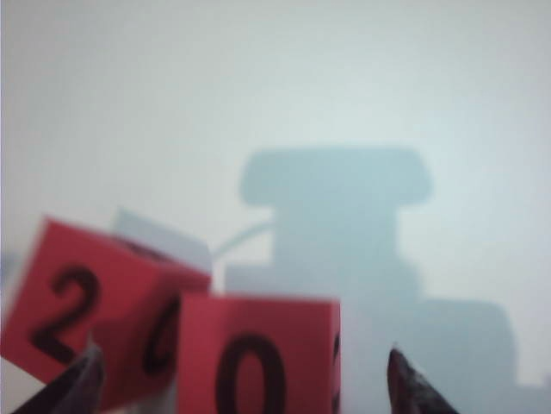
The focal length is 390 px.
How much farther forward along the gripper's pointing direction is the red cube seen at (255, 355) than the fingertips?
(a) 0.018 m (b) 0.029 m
(a) 0.018 m
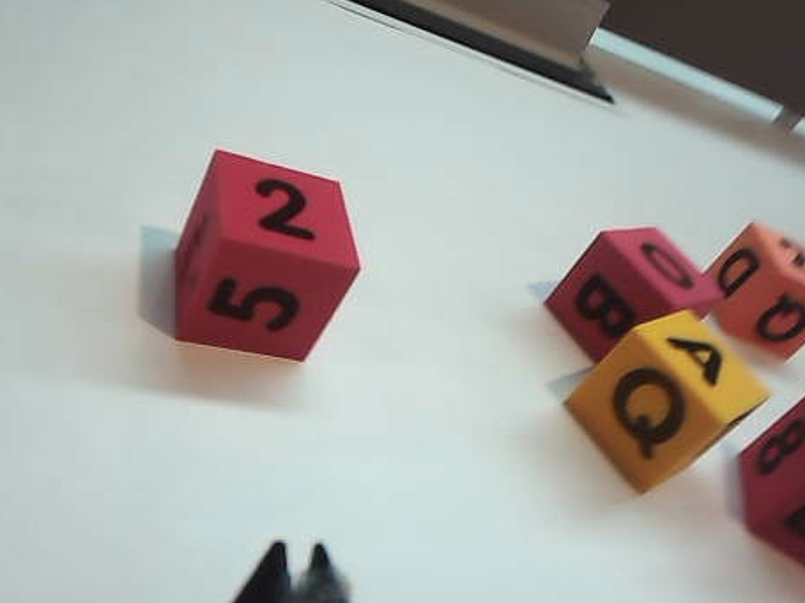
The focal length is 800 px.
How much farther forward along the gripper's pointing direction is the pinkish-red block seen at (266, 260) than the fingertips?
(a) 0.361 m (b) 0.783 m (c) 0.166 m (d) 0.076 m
(c) 0.166 m
